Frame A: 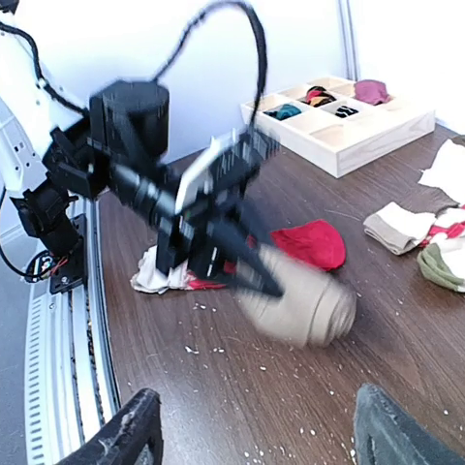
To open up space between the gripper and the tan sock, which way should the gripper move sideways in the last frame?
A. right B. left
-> B
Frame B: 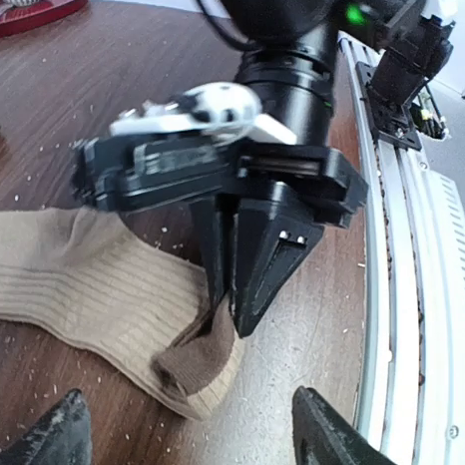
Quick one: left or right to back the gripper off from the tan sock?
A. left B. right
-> B
